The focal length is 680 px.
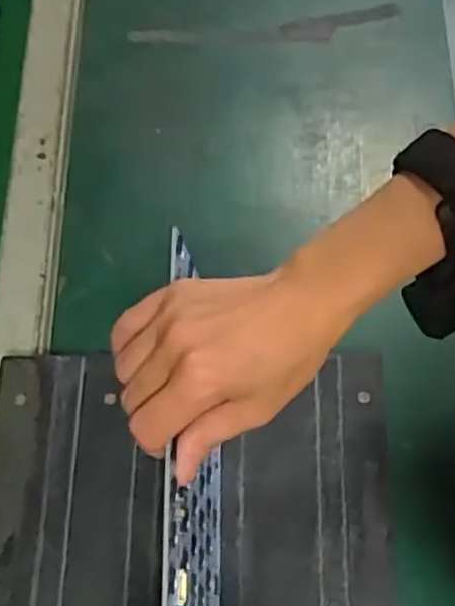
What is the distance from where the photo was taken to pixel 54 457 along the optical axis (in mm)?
421

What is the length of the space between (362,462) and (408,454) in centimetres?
3.4

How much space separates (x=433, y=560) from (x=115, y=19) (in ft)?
1.622

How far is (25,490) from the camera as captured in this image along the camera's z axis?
41.7cm

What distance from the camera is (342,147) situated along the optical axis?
0.536 meters

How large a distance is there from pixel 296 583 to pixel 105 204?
310 millimetres

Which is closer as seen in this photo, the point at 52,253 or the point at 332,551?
the point at 332,551

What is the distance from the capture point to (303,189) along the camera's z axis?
0.524 m

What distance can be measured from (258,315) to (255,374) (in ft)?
0.091

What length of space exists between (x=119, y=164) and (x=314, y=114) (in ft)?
0.514

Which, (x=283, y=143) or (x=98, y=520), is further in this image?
(x=283, y=143)

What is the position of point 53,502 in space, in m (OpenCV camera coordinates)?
(-0.105, 0.121, 0.411)

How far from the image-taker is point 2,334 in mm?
482

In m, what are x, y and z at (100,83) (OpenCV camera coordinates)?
(-0.100, -0.172, 0.583)

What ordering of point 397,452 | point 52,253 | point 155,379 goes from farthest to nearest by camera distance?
point 52,253 → point 397,452 → point 155,379

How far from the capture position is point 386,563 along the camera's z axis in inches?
15.40

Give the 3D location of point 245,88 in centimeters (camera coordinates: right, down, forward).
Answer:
(1.6, -17.1, 57.9)

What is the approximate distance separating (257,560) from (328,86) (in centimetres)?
37.3

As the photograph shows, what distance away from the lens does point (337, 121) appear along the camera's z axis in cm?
54.9

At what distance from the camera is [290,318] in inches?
11.85

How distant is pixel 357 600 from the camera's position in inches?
14.76

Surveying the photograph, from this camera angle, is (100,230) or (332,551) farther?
(100,230)

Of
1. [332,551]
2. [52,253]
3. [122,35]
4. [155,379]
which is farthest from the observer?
[122,35]
